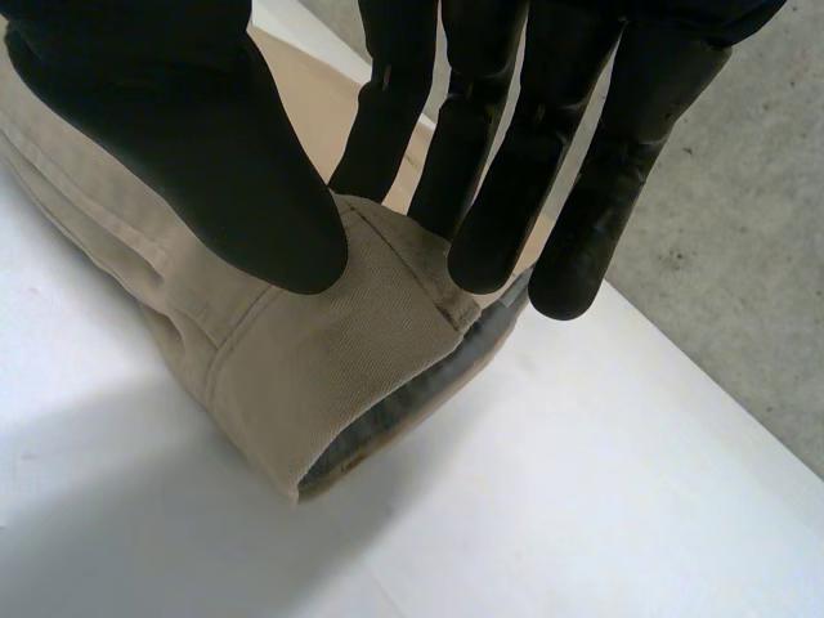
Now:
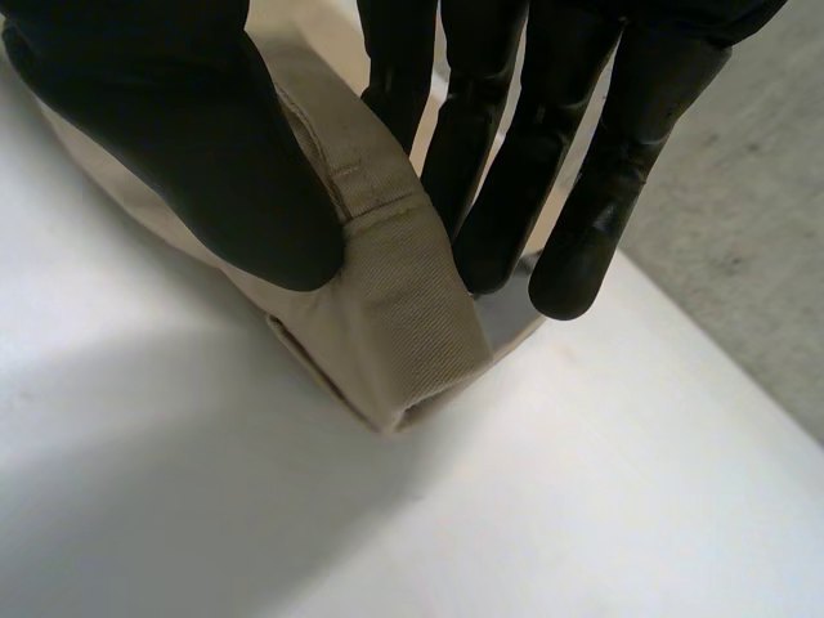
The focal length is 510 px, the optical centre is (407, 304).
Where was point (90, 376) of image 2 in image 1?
[85, 430]
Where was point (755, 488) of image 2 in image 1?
[703, 471]
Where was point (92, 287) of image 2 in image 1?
[77, 341]
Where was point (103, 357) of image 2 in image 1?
[95, 410]
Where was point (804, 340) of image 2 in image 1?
[742, 327]
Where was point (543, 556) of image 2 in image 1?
[515, 557]
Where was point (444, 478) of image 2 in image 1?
[421, 493]
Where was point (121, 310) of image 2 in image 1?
[108, 362]
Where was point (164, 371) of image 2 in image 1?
[154, 418]
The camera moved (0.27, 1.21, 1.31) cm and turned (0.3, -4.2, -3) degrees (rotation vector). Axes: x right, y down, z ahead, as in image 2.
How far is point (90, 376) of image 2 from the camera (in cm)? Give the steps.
Match in image 1: (85, 430)
Lens distortion: small
Without the rotation = (85, 430) rotated by (-0.3, 4.2, 3) degrees = (129, 412)
Disparity in x = 129 - 90 = 39 px
Pixels from centre = 129 - 407 = -278 px
Depth = (focal length * move right - pixels from centre * move ahead) / disparity = (510 * 0.27 - (-278) * 1.31) / 39 = (137.7 - (-364.18)) / 39 = 501.88 / 39 = 12.9 cm
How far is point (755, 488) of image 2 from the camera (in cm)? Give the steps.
Match in image 1: (703, 471)
Lens distortion: small
Without the rotation = (703, 471) rotated by (-0.3, 4.2, 3) degrees = (746, 499)
Disparity in y = 499 - 488 = 11 px
Pixels from centre = 499 - 304 = 195 px
Depth = (focal length * move down - pixels from centre * move ahead) / disparity = (510 * 1.21 - 195 * 1.31) / 11 = (617.1 - 255.45) / 11 = 361.65 / 11 = 32.9 cm
